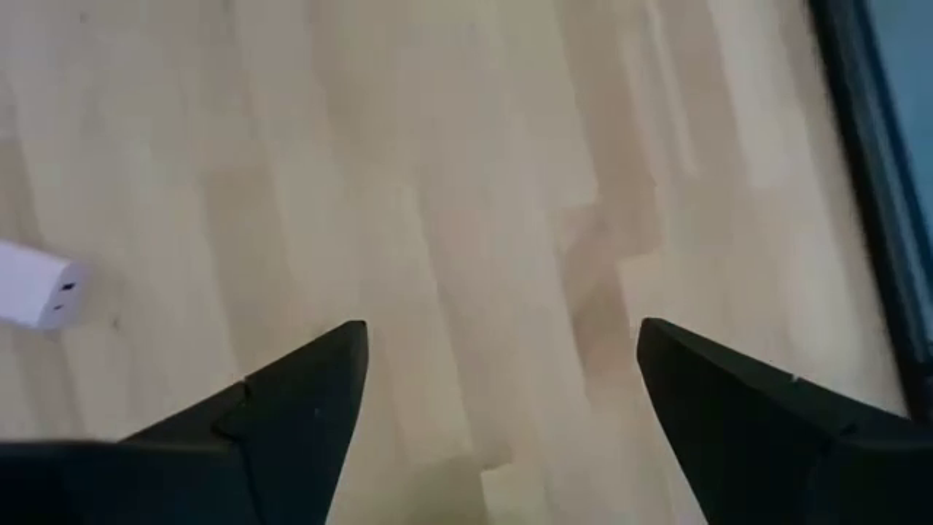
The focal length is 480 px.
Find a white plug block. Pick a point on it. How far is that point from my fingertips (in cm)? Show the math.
Where the fingertips would meet: pixel (511, 342), depth ≈ 10.9 cm
White plug block: pixel (40, 277), depth ≈ 26.9 cm
Ahead = object depth - fingertip depth = 26.9 - 10.9 = 16.0 cm
Right of the fingertips ≈ -25.4 cm
Down from the fingertips ≈ -0.9 cm
Straight-line distance = √(ahead² + right² + down²) = √(16.0² + (-25.4)² + (-0.9)²) = 30.0 cm
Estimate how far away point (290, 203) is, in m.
0.324
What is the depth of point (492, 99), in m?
0.357
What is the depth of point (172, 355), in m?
0.304
